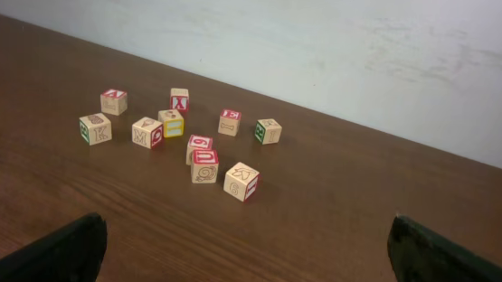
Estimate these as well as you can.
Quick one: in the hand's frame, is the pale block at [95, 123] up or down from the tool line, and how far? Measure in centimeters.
9.3 cm down
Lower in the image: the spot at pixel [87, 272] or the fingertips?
the spot at pixel [87, 272]
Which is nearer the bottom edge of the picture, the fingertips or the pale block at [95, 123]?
the fingertips
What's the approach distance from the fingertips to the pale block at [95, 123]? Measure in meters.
0.281 m
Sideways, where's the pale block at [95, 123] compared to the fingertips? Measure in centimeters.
20.3 cm left
